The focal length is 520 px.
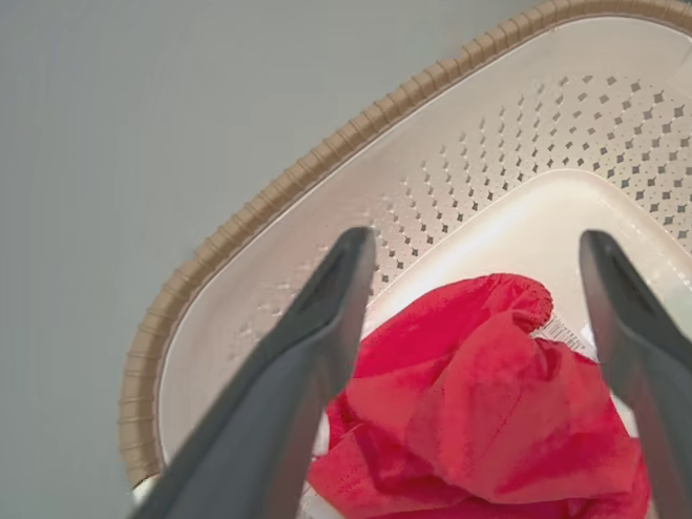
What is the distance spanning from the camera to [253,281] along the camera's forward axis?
22.8cm

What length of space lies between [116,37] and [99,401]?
11.27 inches

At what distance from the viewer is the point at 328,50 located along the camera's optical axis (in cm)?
41.3

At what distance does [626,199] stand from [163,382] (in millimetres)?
281

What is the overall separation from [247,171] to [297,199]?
191mm

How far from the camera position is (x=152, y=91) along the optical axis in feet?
1.422

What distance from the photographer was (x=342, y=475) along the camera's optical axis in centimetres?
23.7

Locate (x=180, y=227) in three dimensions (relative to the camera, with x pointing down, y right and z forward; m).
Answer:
(-0.024, -0.114, 0.398)

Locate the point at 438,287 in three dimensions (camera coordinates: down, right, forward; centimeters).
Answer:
(1.8, 5.9, 32.2)

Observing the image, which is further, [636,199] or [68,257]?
[68,257]

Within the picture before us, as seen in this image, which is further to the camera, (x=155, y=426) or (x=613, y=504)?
(x=613, y=504)

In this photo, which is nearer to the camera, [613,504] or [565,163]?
[613,504]

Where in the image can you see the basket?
(419, 83)

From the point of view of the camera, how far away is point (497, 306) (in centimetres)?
28.6

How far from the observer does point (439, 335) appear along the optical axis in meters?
0.299

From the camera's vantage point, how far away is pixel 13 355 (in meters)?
0.401

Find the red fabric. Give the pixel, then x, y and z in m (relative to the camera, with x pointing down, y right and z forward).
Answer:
[484,405], at (0.068, 0.065, 0.237)

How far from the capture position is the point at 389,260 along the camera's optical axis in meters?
0.290

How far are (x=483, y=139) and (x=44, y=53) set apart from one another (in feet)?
1.289
